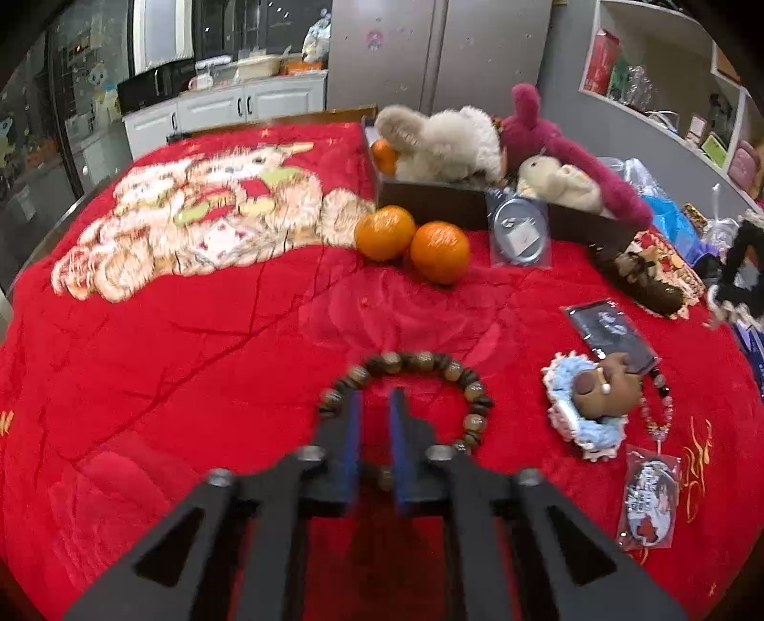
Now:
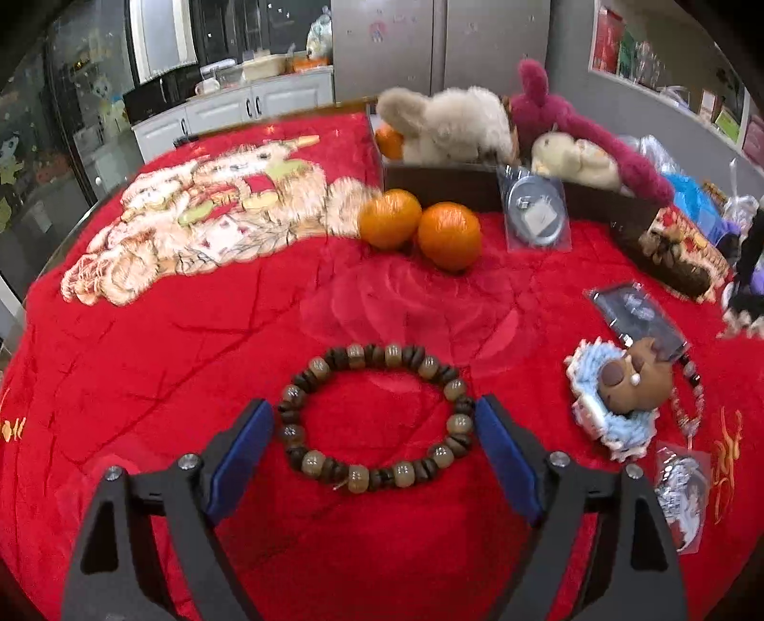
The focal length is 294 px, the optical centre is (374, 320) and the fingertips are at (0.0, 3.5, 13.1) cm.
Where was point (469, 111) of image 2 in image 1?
[462, 132]
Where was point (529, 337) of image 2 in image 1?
[509, 349]
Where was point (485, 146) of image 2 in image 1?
[475, 167]
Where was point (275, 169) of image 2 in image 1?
[270, 174]
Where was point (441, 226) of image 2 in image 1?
[434, 244]
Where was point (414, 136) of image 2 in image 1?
[408, 153]
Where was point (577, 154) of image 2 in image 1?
[562, 177]
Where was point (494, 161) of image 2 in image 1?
[482, 180]
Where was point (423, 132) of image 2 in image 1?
[418, 150]
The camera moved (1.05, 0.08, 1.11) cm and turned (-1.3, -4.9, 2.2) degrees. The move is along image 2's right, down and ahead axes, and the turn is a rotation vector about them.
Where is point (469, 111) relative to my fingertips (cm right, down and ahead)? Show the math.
Same point in image 1: (462, 132)
Lens distortion: too large to triangulate
Estimated depth ≈ 18.3 cm
Right of the camera ≈ 7.6 cm
Down from the camera ≈ -16.8 cm
Offset = (right, down, depth) - fingertips = (7.6, -16.8, 18.3) - (0.0, 3.5, 13.1) = (7.6, -20.3, 5.2) cm
Would the fingertips close on that exact spot? no
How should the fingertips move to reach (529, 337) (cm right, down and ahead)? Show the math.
Same point in image 1: (509, 349)
Lens distortion: too large to triangulate
Estimated depth ≈ 13.7 cm
Right of the camera ≈ 8.0 cm
Down from the camera ≈ 0.9 cm
Offset = (right, down, depth) - fingertips = (8.0, 0.9, 13.7) - (0.0, 3.5, 13.1) = (8.0, -2.6, 0.6) cm
Would the fingertips close on that exact spot? no
